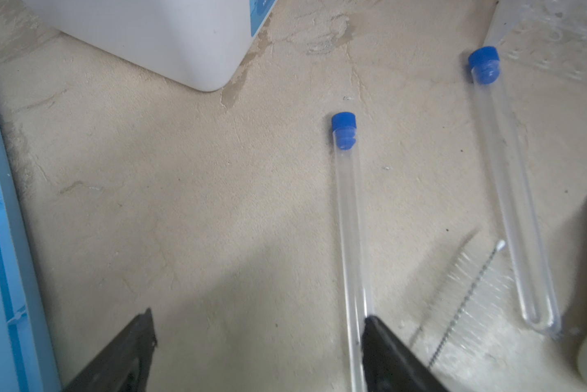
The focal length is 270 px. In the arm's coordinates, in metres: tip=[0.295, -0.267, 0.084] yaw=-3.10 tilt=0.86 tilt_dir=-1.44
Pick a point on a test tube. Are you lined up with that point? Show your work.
Test tube: pixel (519, 216)
Where the gripper would land if lowered straight down: (268, 318)
Gap right in the image ~ 0.145 m
Gap up in the image ~ 0.048 m
Image right, in the arm's axes = (cos(yaw), sin(yaw)) = (cos(-3.10), sin(-3.10)) = (-0.999, -0.042)
Image up, in the arm's axes = (-sin(yaw), cos(yaw)) = (0.042, -0.999)
Move = gap right * image right + gap up * image up = 0.145 * (-0.999, -0.042) + 0.048 * (0.042, -0.999) = (-0.143, -0.054) m
Goal = tip + move = (0.295, -0.267) + (-0.143, -0.054) = (0.152, -0.321) m
Length of the move = sqrt((-0.143)**2 + (-0.054)**2) = 0.153 m
Lined up (within 0.02 m)? 0.153 >= 0.02, so no
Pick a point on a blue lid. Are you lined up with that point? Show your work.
Blue lid: pixel (483, 60)
Where the gripper would land if lowered straight down: (268, 318)
Gap right in the image ~ 0.149 m
Gap up in the image ~ 0.143 m
Image right, in the arm's axes = (cos(yaw), sin(yaw)) = (cos(-3.10), sin(-3.10)) = (-0.999, -0.042)
Image up, in the arm's axes = (-sin(yaw), cos(yaw)) = (0.042, -0.999)
Move = gap right * image right + gap up * image up = 0.149 * (-0.999, -0.042) + 0.143 * (0.042, -0.999) = (-0.143, -0.149) m
Goal = tip + move = (0.295, -0.267) + (-0.143, -0.149) = (0.152, -0.416) m
Length of the move = sqrt((-0.143)**2 + (-0.149)**2) = 0.207 m
Lined up (within 0.02 m)? 0.207 >= 0.02, so no
